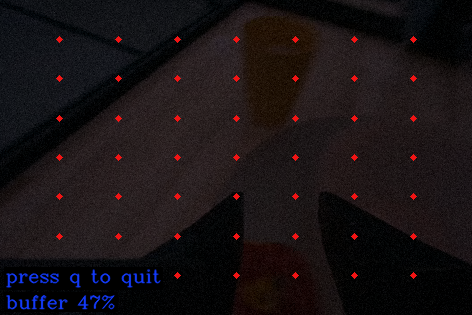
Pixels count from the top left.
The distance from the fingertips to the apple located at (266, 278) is 5.6 centimetres.
